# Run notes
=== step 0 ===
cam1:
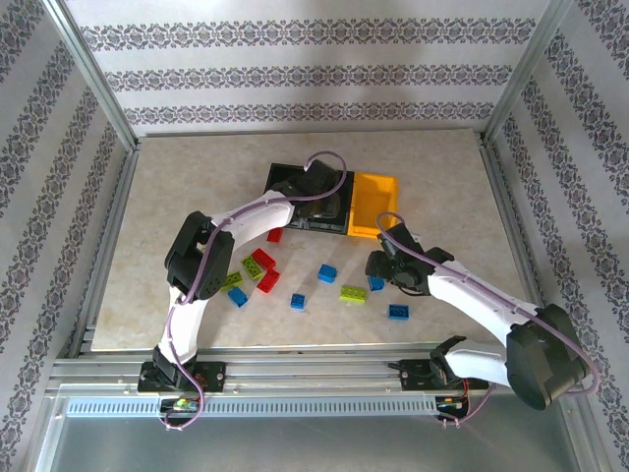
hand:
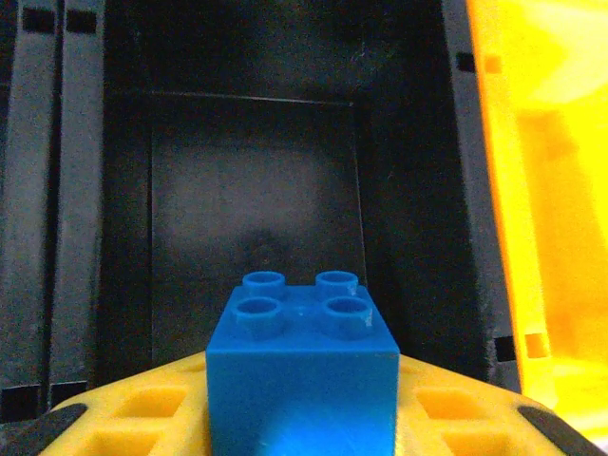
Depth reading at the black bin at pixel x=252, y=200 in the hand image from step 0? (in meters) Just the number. 0.173
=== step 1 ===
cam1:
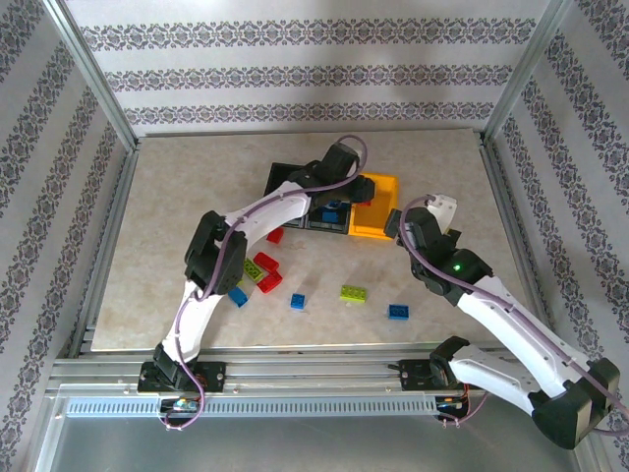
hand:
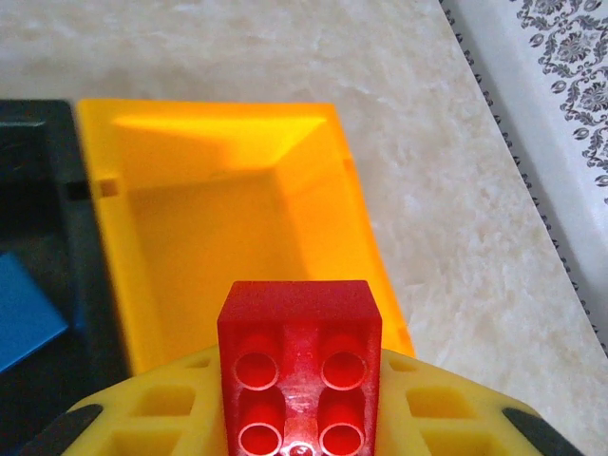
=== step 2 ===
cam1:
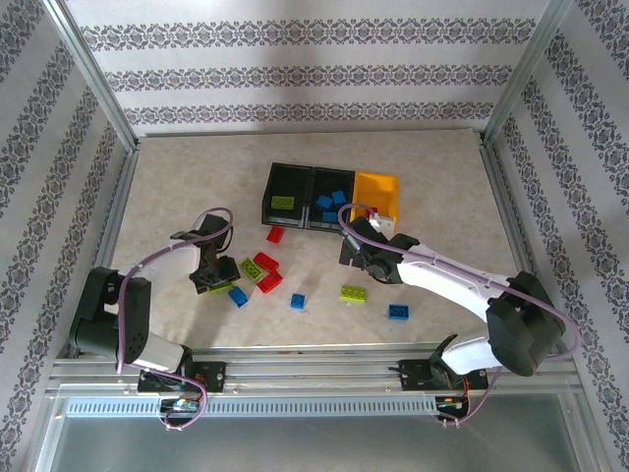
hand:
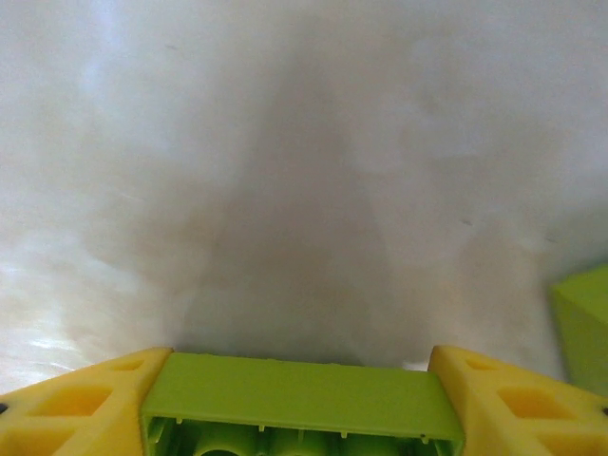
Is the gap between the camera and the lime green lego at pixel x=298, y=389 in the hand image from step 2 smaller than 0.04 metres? No.
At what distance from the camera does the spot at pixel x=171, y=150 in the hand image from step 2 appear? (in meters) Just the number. 0.079
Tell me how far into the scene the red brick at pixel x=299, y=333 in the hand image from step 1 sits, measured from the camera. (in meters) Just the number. 0.068
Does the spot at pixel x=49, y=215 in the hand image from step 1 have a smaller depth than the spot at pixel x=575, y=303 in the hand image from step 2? No.
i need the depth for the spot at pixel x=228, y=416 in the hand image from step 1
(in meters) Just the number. 0.070
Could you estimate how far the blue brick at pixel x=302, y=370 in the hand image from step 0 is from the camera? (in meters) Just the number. 0.061
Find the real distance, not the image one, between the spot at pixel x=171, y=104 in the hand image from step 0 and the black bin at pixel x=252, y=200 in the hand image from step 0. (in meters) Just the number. 0.057
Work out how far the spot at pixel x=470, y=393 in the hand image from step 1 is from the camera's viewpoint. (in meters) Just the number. 0.068
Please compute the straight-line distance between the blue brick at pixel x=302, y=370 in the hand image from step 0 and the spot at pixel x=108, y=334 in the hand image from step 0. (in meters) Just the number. 0.058
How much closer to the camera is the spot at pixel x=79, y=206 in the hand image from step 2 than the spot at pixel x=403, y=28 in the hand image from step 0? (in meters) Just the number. 0.055
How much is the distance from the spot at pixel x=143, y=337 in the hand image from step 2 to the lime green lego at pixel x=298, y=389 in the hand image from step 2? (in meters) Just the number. 0.043
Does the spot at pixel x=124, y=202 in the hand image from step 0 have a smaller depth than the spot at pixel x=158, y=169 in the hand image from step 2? No.
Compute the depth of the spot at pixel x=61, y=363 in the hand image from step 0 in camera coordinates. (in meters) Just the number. 0.080
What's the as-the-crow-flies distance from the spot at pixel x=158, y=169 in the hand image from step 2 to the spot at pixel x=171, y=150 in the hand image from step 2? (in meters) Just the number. 0.005
